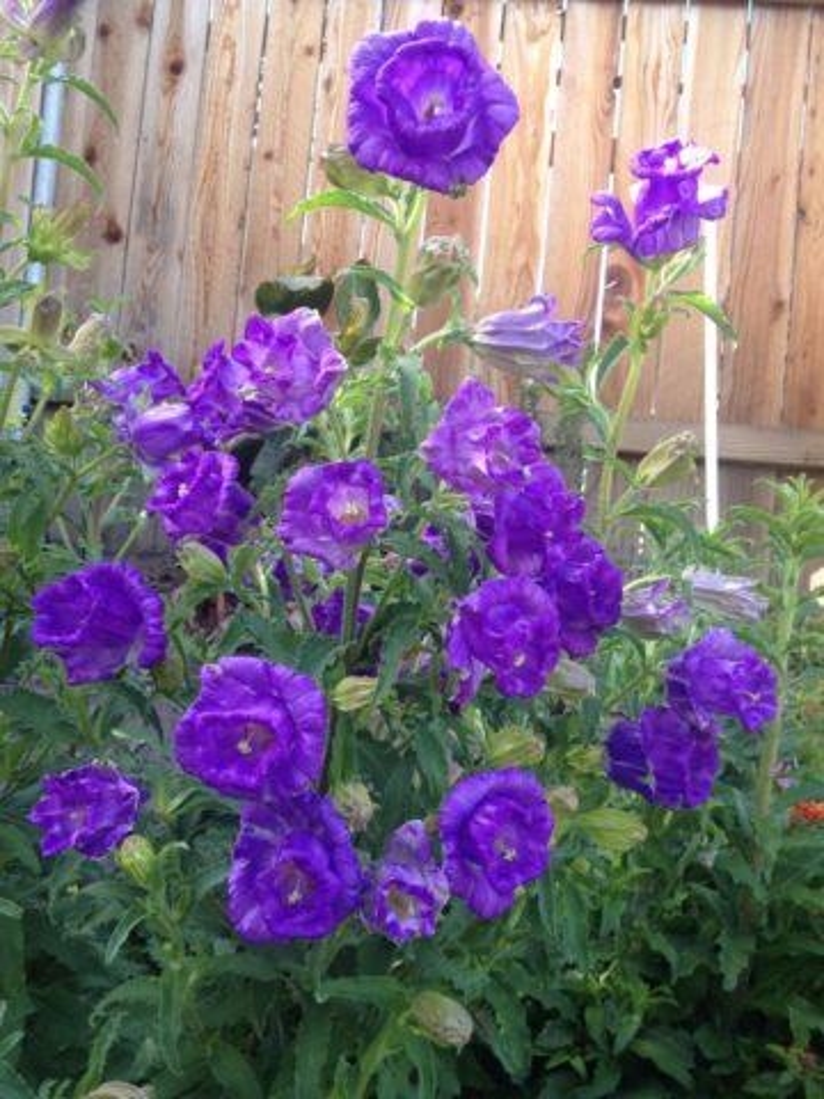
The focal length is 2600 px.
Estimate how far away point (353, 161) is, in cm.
106.9
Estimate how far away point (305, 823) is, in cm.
104.5
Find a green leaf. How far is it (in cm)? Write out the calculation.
Position in the image: (344, 204)
Endpoints: (298, 202), (390, 214)
Size in the image = sqrt((390 - 298)^2 + (214 - 202)^2) = 93 px
Real size: about 3.8 cm
Distance = focal length * real size / size in the image = 2600 * 3.8 / 93 = 106.2 cm
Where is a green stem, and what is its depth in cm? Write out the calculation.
Position in the image: (783, 671)
Endpoints: (761, 820), (795, 562)
Size in the image = sqrt((795 - 761)^2 + (820 - 562)^2) = 260 px
Real size: about 14.7 cm
Distance = focal length * real size / size in the image = 2600 * 14.7 / 260 = 147.0 cm
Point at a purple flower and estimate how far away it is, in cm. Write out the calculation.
Position in the image: (426, 106)
Endpoints: (362, 42), (488, 168)
Size in the image = sqrt((488 - 362)^2 + (168 - 42)^2) = 178 px
Real size: about 7.1 cm
Distance = focal length * real size / size in the image = 2600 * 7.1 / 178 = 103.7 cm
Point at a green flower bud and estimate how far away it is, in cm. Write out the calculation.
Position in the image: (355, 175)
Endpoints: (321, 156), (394, 195)
Size in the image = sqrt((394 - 321)^2 + (195 - 156)^2) = 83 px
Real size: about 3.4 cm
Distance = focal length * real size / size in the image = 2600 * 3.4 / 83 = 106.5 cm
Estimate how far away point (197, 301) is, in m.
2.56
